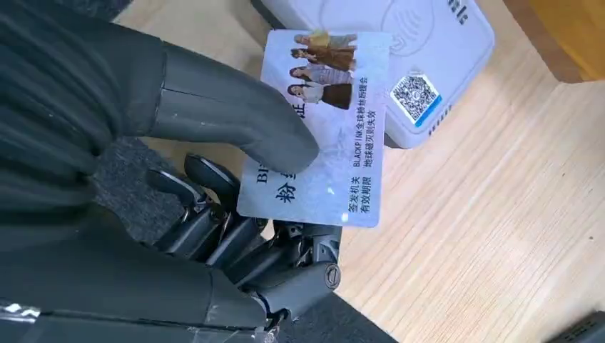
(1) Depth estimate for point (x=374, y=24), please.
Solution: 15.5 cm.
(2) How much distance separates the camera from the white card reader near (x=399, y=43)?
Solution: 16.0 cm.
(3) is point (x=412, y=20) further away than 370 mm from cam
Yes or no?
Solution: No.
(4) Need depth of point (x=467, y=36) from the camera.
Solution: 17.2 cm.
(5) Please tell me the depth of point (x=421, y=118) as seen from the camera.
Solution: 17.2 cm.
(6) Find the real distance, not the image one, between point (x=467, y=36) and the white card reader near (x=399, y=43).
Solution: 4.5 cm.
